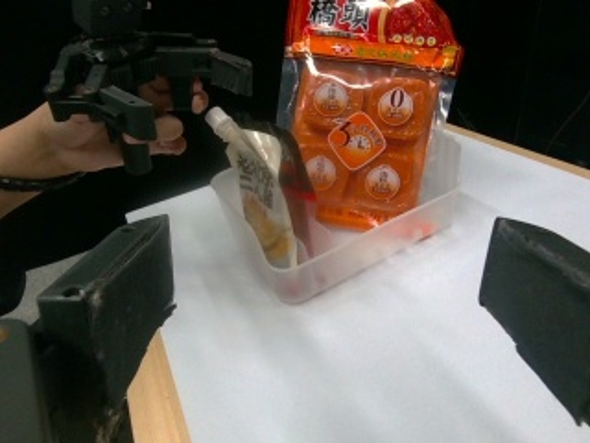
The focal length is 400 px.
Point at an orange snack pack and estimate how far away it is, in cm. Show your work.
Position in the image: (373, 50)
Edges: (280, 102), (443, 121)
Size in the image = √((443 - 280)² + (121 - 102)²) = 164 px
True size ≈ 17.6 cm
Depth = focal length × true size / size in the image = 400 × 17.6 / 164 = 42.9 cm
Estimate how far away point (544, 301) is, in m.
0.071
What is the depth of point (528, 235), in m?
0.076
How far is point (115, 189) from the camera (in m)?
1.443
